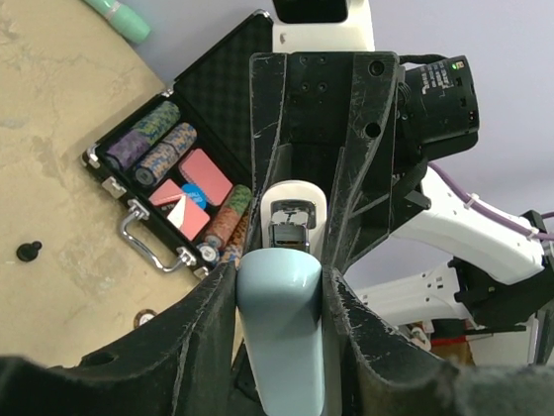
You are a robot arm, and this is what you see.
what is distance of pixel (539, 80) to the camera
A) 35 centimeters
B) 19 centimeters
C) 65 centimeters
Answer: C)
what is distance of pixel (548, 141) to the camera
A) 9 centimeters
B) 17 centimeters
C) 70 centimeters
D) 35 centimeters
Answer: C)
what is distance of pixel (163, 117) to the camera
A) 68 centimeters
B) 44 centimeters
C) 28 centimeters
D) 107 centimeters
Answer: A)
what is distance of pixel (500, 144) to the camera
A) 138 centimeters
B) 262 centimeters
C) 72 centimeters
D) 38 centimeters
Answer: C)
what is distance of pixel (90, 211) to the camera
A) 58 centimeters
B) 36 centimeters
C) 22 centimeters
D) 93 centimeters
Answer: A)
what is distance of pixel (519, 109) to the camera
A) 68 centimeters
B) 277 centimeters
C) 137 centimeters
D) 559 centimeters
Answer: A)
What's the camera's distance to pixel (123, 149)?
A) 219 centimeters
B) 114 centimeters
C) 421 centimeters
D) 60 centimeters
Answer: D)
Compute the norm of the vector from pixel (163, 117) to pixel (548, 141).
A) 65 centimeters
B) 137 centimeters
Answer: A)
